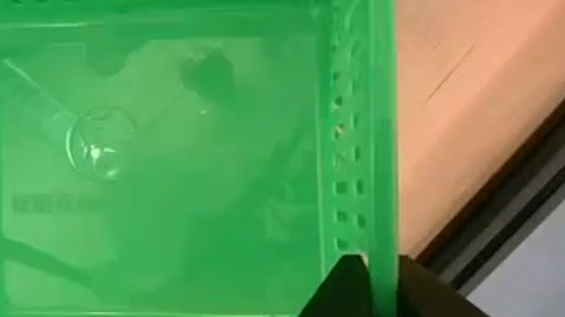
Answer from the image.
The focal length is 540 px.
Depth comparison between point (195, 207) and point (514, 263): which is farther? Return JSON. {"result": "point (514, 263)"}
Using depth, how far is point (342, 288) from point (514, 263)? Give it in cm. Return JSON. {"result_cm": 15.8}
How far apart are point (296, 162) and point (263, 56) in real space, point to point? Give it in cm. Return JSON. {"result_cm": 3.7}
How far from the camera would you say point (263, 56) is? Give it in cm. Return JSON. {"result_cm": 18.2}
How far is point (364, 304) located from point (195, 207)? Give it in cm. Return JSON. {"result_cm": 11.3}
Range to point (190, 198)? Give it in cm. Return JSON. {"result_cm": 18.8}
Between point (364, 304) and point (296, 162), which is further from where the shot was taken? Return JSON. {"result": "point (296, 162)"}
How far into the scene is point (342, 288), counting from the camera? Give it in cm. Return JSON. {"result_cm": 9.0}
